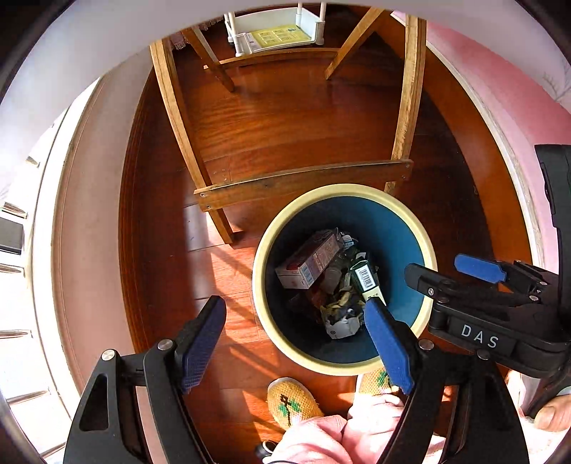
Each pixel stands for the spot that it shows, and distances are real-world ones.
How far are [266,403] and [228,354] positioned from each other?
0.168 m

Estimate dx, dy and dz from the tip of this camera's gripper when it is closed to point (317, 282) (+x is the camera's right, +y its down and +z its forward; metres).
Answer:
(0.040, 0.029, 0.240)

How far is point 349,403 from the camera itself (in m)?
0.449

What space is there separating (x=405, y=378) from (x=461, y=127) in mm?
823

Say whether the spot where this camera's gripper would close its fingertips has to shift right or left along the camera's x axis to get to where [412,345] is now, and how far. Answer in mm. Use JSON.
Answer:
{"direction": "right", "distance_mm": 49}

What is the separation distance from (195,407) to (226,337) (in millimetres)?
263

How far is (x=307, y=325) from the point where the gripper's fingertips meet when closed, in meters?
0.249

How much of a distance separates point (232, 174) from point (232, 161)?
4.1cm

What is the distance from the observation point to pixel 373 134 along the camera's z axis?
595 millimetres

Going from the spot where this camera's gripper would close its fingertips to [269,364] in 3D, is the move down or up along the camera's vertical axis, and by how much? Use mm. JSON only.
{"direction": "down", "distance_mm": 253}

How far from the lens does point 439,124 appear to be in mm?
581

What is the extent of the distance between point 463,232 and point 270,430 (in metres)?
0.799

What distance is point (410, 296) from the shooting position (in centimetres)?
28.2

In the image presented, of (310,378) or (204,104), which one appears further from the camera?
(204,104)

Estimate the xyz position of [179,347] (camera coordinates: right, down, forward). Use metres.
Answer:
(-0.045, 0.040, 0.072)

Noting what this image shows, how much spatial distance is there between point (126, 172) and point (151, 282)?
0.339 meters

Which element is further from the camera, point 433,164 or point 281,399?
point 433,164

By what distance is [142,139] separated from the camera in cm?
57.1

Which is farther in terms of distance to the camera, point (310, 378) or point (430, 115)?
point (430, 115)

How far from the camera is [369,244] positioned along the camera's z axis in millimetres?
366

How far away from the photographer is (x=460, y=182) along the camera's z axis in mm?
547

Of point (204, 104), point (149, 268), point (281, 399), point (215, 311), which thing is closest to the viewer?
point (215, 311)

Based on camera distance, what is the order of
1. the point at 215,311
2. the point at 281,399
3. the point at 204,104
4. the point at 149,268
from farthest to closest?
the point at 204,104
the point at 149,268
the point at 281,399
the point at 215,311

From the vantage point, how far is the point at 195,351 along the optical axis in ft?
0.247

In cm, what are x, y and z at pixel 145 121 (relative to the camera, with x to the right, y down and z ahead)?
(-55.2, -45.6, 57.9)

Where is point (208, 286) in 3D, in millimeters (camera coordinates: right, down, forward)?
(-208, 102, 502)

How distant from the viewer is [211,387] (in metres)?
0.460
